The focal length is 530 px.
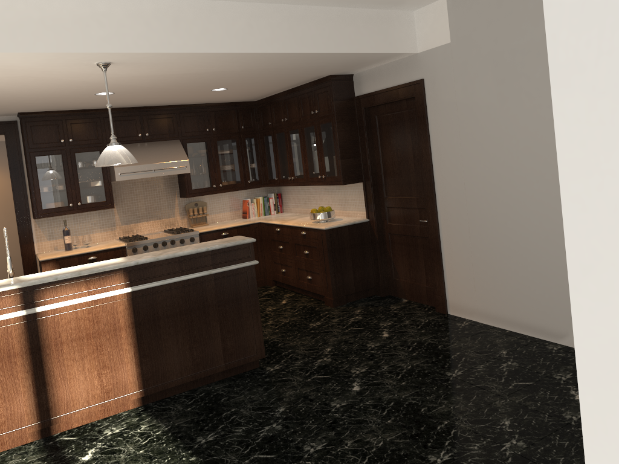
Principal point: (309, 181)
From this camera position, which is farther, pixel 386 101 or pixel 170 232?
pixel 170 232

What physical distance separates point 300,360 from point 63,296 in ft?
6.45

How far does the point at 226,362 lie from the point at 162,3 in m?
2.81

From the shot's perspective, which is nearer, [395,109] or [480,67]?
[480,67]

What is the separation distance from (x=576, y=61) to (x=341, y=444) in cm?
313

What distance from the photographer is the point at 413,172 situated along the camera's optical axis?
18.5ft

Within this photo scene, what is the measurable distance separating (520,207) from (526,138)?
573 millimetres

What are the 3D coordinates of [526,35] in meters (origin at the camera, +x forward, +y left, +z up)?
(4.17, -1.69, 1.14)

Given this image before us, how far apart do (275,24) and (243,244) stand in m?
1.84

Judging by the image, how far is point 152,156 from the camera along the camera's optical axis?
266 inches

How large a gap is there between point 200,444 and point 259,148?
16.0ft

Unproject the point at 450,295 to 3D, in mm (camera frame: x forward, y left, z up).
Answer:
(5243, -1381, -1116)

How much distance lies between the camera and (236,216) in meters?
7.86

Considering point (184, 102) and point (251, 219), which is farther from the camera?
point (251, 219)

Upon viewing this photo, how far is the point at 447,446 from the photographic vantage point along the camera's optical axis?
300 centimetres

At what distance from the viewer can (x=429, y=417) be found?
3.34m

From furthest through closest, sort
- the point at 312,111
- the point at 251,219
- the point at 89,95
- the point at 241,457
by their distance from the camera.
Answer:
the point at 251,219
the point at 312,111
the point at 89,95
the point at 241,457

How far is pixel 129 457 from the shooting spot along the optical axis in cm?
327

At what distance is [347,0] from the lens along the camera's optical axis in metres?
4.57

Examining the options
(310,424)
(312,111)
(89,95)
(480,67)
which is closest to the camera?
(310,424)

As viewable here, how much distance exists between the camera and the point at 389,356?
4.38 metres

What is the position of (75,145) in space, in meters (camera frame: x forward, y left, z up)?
(6.49, 2.84, 0.44)

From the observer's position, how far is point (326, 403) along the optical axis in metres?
3.68
